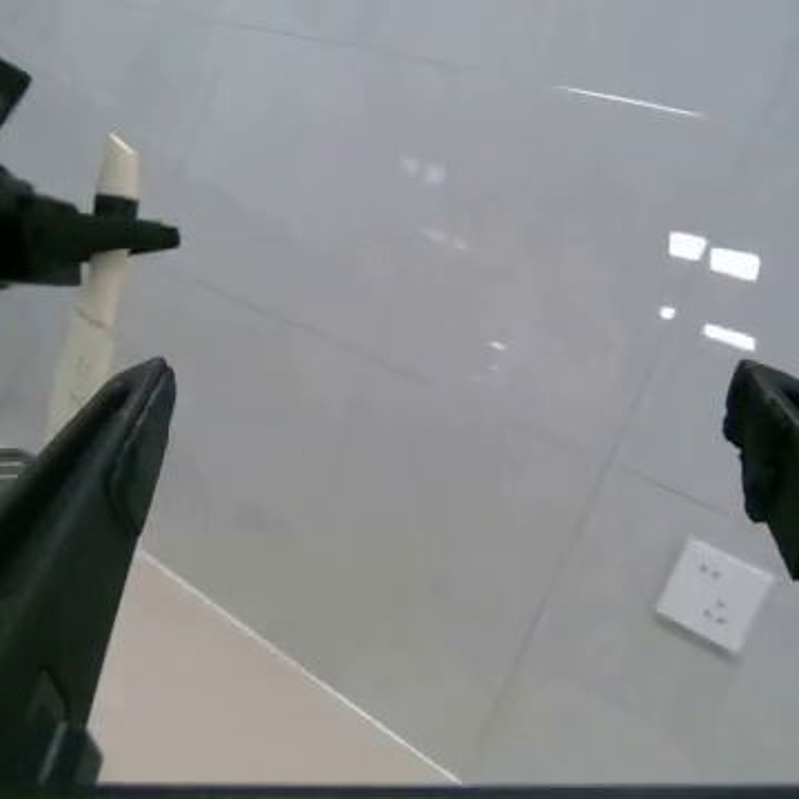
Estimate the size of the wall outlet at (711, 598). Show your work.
Physical size ≈ 8.7 cm
Edges: (694, 634), (732, 558)
Size in the image = √((732 − 694)² + (634 − 558)²) = 85 px
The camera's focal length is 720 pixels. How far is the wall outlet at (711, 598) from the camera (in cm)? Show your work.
Distance = focal length × physical size ÷ size in the image = 720 × 8.7 ÷ 85 = 73.7 cm
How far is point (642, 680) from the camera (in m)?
0.759
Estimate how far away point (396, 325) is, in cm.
93.2
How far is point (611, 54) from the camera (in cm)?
83.2
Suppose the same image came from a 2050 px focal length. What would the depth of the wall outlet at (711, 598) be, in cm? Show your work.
Distance = focal length × physical size ÷ size in the image = 2050 × 8.7 ÷ 85 = 209.8 cm
